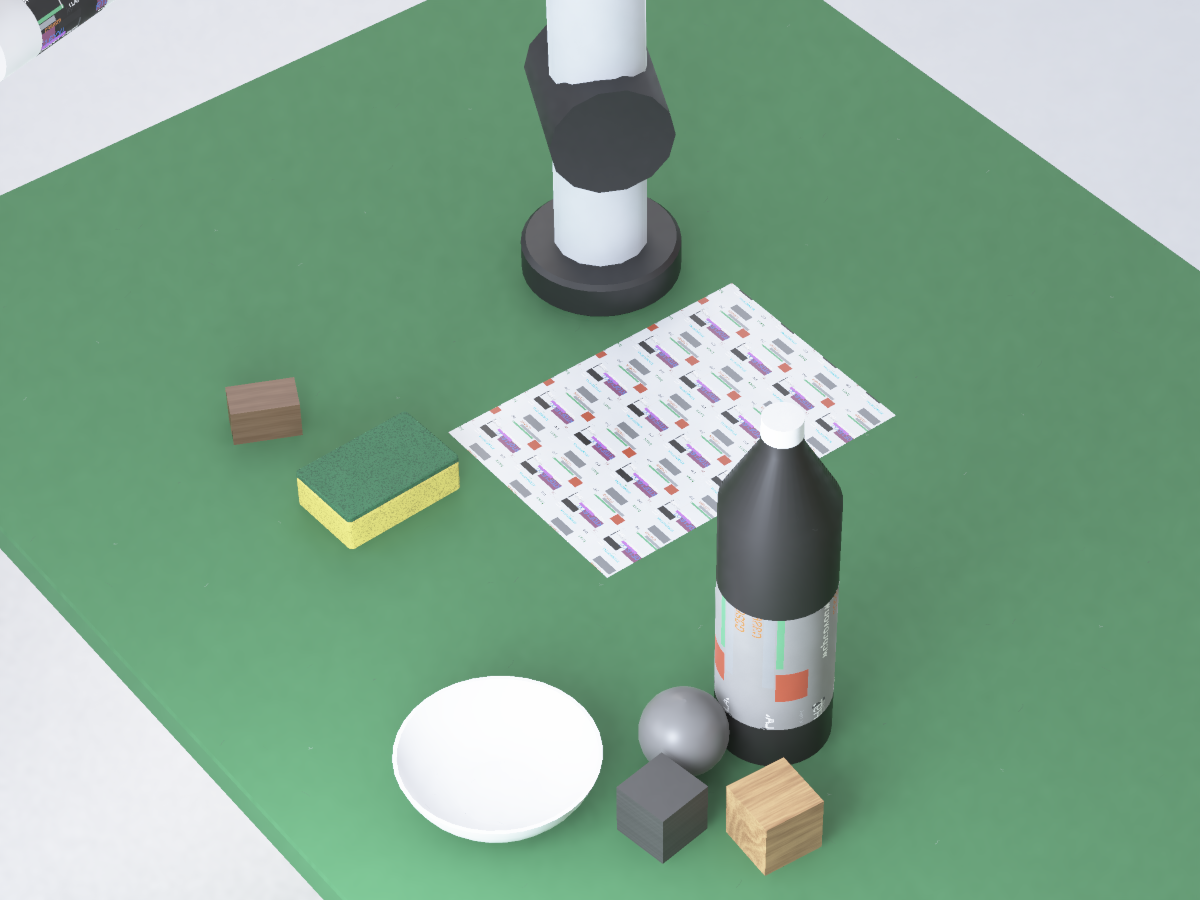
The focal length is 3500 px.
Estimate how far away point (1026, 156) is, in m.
3.08
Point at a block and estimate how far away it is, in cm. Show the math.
Location: (662, 807)
Edge pixels: (625, 780), (698, 835)
Span in pixels = √((698 − 625)² + (835 − 780)²) = 91 px
Actual span ≈ 6.8 cm
Depth = focal length × actual span / span in pixels = 3500 × 6.8 / 91 = 261.5 cm
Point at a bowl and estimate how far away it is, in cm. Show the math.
Location: (497, 758)
Edge pixels: (392, 759), (601, 759)
Span in pixels = 601 − 392 = 209 px
Actual span ≈ 15.1 cm
Depth = focal length × actual span / span in pixels = 3500 × 15.1 / 209 = 252.9 cm
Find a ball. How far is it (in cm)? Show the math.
Location: (685, 728)
Edge pixels: (642, 715), (727, 742)
Span in pixels = √((727 − 642)² + (742 − 715)²) = 89 px
Actual span ≈ 6.4 cm
Depth = focal length × actual span / span in pixels = 3500 × 6.4 / 89 = 251.7 cm
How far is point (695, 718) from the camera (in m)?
2.52
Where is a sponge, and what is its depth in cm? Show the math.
Location: (378, 479)
Edge pixels: (314, 516), (442, 442)
Span in pixels = √((442 − 314)² + (516 − 442)²) = 148 px
Actual span ≈ 11.8 cm
Depth = focal length × actual span / span in pixels = 3500 × 11.8 / 148 = 279.1 cm
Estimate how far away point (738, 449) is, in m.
2.82
